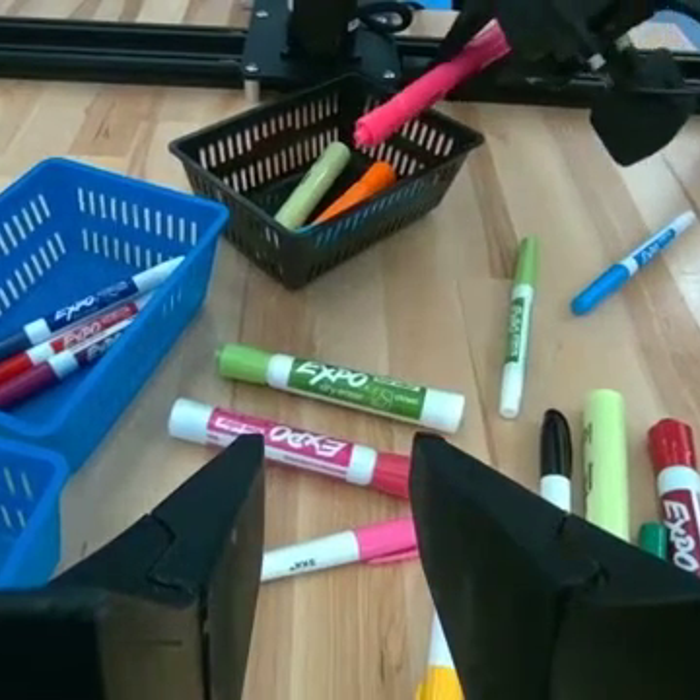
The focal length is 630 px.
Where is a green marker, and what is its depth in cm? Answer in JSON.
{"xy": [368, 391], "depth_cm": 29.6}
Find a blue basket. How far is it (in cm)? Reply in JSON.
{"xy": [82, 224], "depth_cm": 35.8}
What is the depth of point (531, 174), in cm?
44.5
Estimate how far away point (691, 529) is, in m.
0.256
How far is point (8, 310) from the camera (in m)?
0.335
